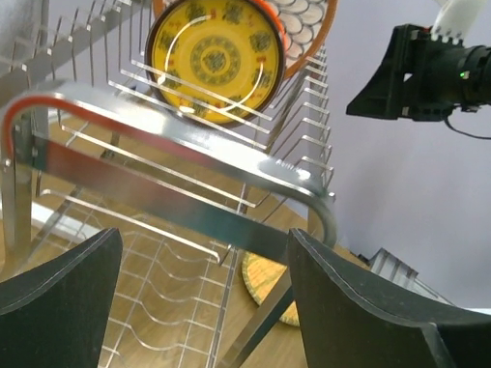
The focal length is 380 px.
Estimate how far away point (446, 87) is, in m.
0.384
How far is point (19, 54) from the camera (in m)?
0.311
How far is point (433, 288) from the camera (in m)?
0.810
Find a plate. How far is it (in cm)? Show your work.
Pixel: (215, 42)
Edges: (156, 21), (279, 83)
Apparent size = √((279 - 156)² + (83 - 21)²) = 138 px
True size ≈ 14.8 cm
Distance = focal length · true size / apparent size = 380 · 14.8 / 138 = 40.8 cm
